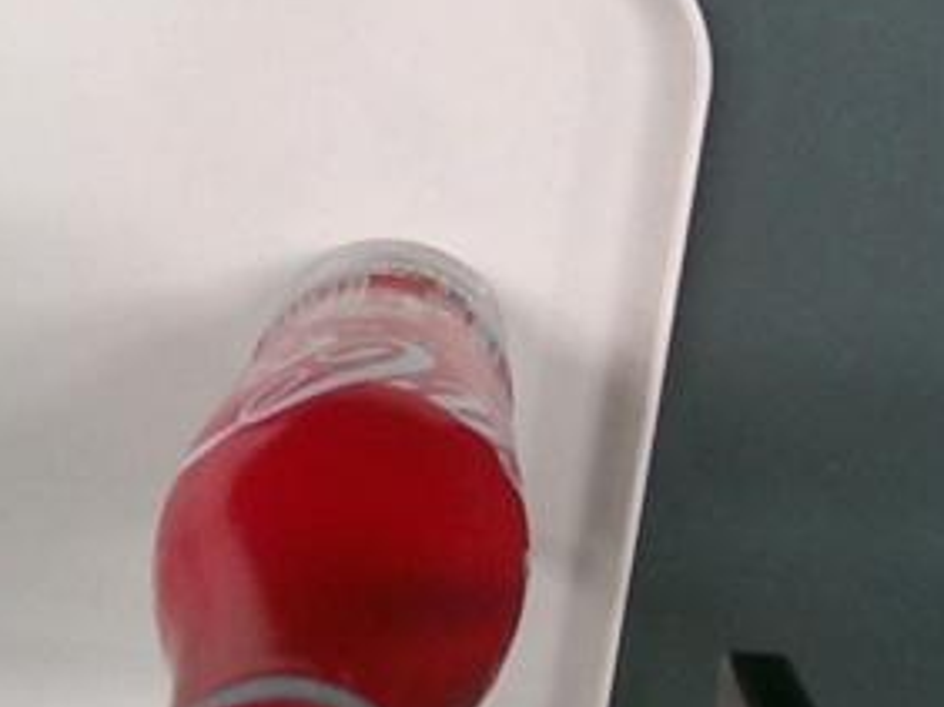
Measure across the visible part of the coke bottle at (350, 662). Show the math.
Real size ≈ 4.0 cm
Edge pixels: (157, 630), (491, 686)
Size in pixels = √((491 − 157)² + (686 − 630)²) = 339 px
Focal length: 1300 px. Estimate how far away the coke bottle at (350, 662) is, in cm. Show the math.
Distance from the camera = focal length × real size / size in pixels = 1300 × 4.0 / 339 = 15.3 cm
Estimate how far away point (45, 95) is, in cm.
28.2
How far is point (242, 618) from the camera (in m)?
0.141
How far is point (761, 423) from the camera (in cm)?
29.4
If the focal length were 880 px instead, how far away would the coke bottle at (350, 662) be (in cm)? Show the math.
Distance from the camera = focal length × real size / size in pixels = 880 × 4.0 / 339 = 10.4 cm
